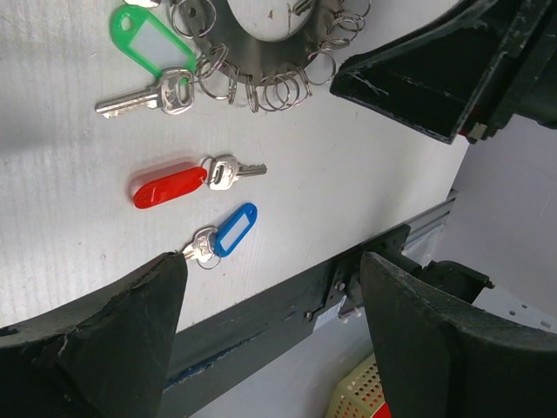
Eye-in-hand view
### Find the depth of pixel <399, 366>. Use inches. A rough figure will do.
Estimated at 4 in.

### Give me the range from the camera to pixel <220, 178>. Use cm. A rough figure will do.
Close to 24 cm.

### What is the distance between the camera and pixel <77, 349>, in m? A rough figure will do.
It's about 0.07 m away.

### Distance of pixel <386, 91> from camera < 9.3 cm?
no

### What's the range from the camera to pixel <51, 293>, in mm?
It's 194 mm away.

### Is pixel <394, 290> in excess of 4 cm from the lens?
yes

